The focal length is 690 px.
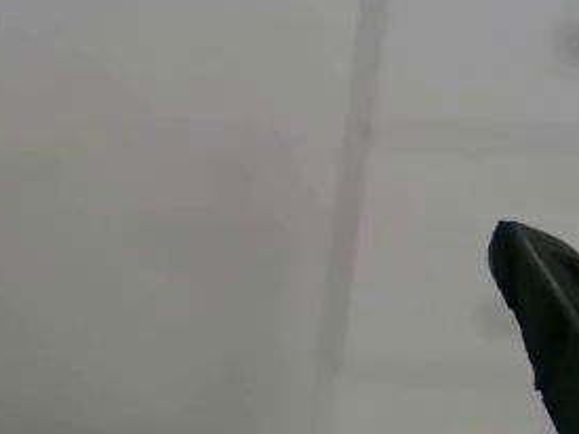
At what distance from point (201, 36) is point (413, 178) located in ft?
0.562

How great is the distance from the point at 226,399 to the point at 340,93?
0.967 feet

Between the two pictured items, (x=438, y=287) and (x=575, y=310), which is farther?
(x=438, y=287)

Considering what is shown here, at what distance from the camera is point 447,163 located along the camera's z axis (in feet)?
1.570

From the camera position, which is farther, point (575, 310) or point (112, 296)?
point (112, 296)

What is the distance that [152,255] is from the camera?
0.509 m

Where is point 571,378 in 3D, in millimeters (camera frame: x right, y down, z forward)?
(41, 24, 107)

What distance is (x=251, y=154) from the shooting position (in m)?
0.466

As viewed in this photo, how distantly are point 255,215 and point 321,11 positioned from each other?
0.485 feet

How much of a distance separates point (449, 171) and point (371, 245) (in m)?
0.075

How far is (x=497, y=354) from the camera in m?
0.578

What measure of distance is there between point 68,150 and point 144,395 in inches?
9.71

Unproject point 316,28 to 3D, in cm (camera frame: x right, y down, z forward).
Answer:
(1.5, -11.2, 42.2)

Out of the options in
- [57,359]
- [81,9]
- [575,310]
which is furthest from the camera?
[57,359]

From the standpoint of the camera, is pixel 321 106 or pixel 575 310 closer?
pixel 575 310

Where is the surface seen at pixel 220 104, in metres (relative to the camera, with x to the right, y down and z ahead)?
(-0.046, -0.072, 0.445)

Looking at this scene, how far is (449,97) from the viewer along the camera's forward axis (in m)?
0.453

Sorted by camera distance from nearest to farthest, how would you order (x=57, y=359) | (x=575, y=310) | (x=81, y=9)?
(x=575, y=310), (x=81, y=9), (x=57, y=359)

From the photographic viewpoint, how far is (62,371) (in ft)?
1.894

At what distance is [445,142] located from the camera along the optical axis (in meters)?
0.469

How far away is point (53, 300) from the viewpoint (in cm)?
53.0

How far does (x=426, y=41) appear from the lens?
43.2 cm

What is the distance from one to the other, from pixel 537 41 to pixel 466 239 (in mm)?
143
